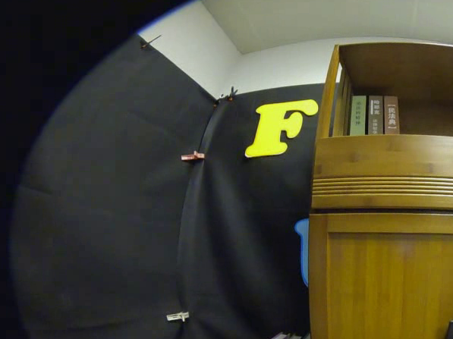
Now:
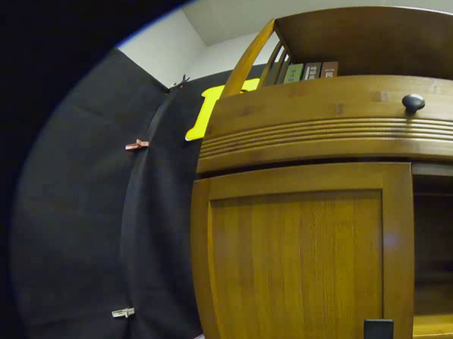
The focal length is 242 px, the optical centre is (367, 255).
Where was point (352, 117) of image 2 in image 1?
[440, 177]
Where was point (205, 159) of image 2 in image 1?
[319, 197]
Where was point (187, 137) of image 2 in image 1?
[246, 154]
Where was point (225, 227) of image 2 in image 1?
[342, 254]
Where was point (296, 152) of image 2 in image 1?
[400, 202]
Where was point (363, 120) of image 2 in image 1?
[447, 179]
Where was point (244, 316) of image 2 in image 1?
[352, 322]
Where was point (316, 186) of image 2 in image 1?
[417, 230]
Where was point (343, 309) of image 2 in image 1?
[430, 316]
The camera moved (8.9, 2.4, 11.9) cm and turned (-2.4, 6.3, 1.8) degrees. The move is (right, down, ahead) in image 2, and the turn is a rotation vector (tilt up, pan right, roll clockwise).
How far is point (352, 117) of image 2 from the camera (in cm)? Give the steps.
Match in image 1: (440, 177)
Lens distortion: too large to triangulate
Depth by eye ≈ 24.3 cm
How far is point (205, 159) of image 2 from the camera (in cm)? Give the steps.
Match in image 1: (319, 197)
Lens distortion: too large to triangulate
Depth by eye ≈ 24.4 cm
